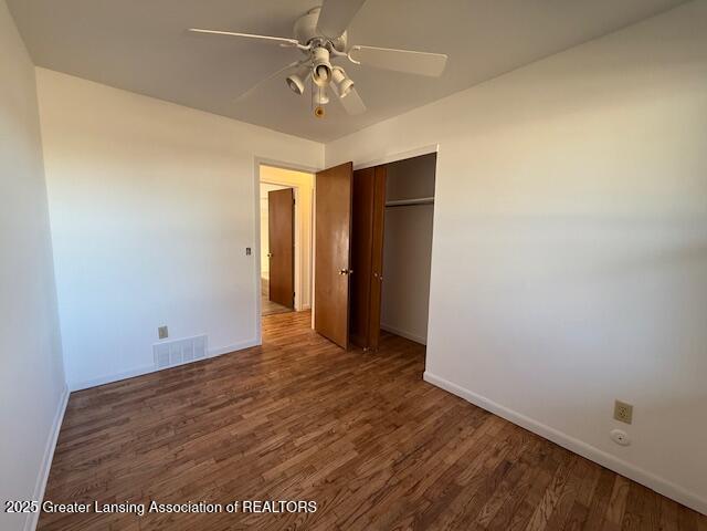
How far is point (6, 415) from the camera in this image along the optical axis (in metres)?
1.11

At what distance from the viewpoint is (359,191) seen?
3.26 metres

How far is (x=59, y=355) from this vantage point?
6.93 ft

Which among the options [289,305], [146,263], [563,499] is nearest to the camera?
[563,499]

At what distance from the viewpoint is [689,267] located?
55.1 inches

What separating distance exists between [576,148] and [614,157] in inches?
7.8

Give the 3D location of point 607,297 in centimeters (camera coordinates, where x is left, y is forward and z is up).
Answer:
(-146, 165, -18)

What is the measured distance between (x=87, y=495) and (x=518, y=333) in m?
2.66

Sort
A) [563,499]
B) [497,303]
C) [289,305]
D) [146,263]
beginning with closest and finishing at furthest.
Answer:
1. [563,499]
2. [497,303]
3. [146,263]
4. [289,305]

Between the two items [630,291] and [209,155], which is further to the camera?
[209,155]

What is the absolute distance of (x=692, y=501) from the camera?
4.74 ft

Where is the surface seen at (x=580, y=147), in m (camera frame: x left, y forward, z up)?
(-1.35, 1.70, 0.70)

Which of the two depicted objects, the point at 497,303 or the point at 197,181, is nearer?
the point at 497,303

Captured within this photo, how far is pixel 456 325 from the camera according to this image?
238 cm

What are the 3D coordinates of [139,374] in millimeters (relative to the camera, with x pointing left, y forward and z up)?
(1947, 2605, -991)

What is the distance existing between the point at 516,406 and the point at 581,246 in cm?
120

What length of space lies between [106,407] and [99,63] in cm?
245

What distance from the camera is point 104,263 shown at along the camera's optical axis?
237 cm

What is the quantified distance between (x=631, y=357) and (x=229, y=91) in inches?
129

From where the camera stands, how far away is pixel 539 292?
1.91 m

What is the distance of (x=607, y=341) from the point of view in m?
1.66

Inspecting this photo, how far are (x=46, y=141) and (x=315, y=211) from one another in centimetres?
233

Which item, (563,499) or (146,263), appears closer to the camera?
(563,499)
